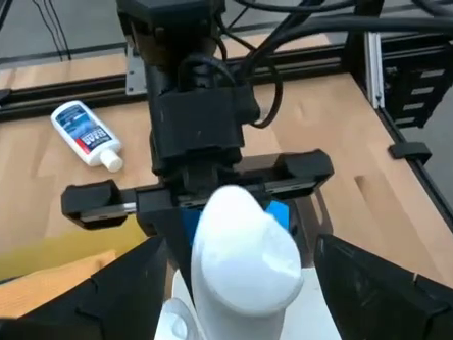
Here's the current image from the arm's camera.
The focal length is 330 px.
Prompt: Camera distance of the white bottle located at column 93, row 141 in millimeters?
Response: 539

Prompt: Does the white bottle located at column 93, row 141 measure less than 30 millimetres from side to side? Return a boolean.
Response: False

